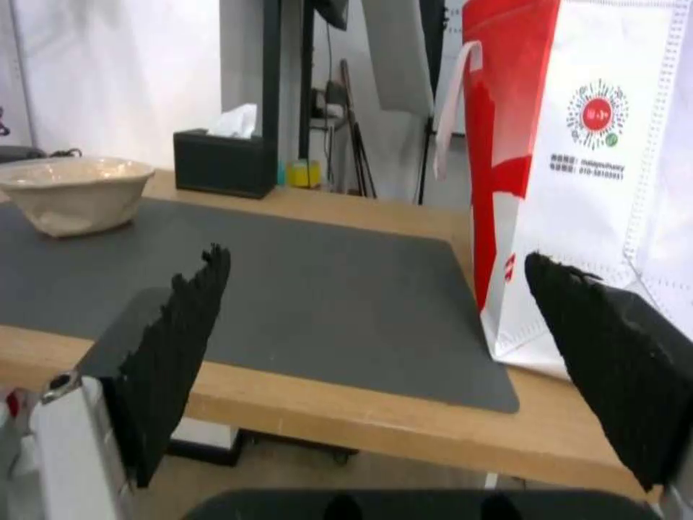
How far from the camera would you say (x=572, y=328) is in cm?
10.1

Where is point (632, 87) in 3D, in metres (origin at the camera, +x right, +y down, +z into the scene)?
(0.242, -0.112, 0.296)

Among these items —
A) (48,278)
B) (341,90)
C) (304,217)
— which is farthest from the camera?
(341,90)

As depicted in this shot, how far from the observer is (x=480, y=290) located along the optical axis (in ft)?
1.299

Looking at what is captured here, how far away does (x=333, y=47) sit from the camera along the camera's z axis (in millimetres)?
2854

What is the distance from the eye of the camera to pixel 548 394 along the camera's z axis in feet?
1.125

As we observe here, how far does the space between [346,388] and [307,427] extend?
45 millimetres

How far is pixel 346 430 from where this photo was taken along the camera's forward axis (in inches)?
11.69

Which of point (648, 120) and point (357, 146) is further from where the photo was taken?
point (357, 146)

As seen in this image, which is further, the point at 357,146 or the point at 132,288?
the point at 357,146

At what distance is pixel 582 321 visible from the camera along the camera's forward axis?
3.81 inches

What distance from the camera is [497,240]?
36.5cm

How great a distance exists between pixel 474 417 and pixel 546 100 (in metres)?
0.227

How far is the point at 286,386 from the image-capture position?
31.6 centimetres

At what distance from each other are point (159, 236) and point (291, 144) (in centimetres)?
112.5

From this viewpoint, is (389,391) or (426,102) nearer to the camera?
(389,391)

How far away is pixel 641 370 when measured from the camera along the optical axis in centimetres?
7.9

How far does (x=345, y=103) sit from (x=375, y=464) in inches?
79.27

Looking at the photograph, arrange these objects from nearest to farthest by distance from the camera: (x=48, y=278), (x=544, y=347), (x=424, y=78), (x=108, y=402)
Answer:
(x=108, y=402), (x=544, y=347), (x=48, y=278), (x=424, y=78)

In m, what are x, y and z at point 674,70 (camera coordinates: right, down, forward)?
(0.268, -0.119, 0.287)

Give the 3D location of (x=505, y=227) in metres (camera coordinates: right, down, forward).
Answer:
(0.157, -0.026, 0.352)

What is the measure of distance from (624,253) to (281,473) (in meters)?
1.145
